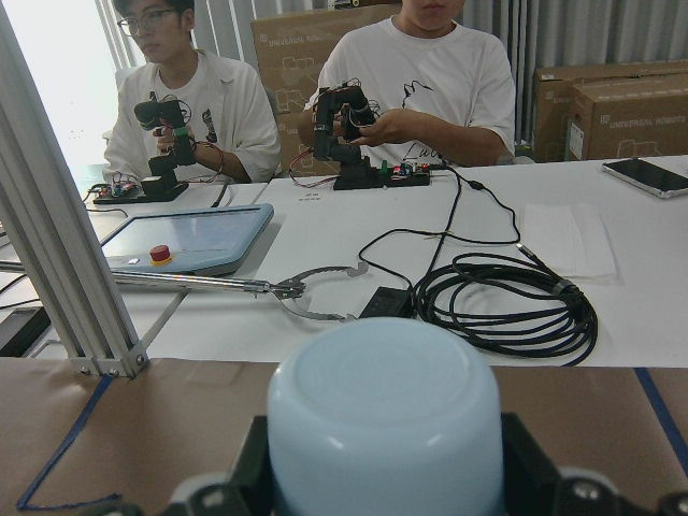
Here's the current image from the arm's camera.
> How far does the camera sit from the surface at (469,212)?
0.879 m
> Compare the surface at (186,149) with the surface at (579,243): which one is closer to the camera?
the surface at (579,243)
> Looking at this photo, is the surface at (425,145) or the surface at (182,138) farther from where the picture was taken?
the surface at (425,145)
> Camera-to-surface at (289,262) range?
0.798 m
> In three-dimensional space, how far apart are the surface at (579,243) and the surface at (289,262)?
0.439 m
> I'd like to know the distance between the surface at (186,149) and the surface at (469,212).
0.624 m
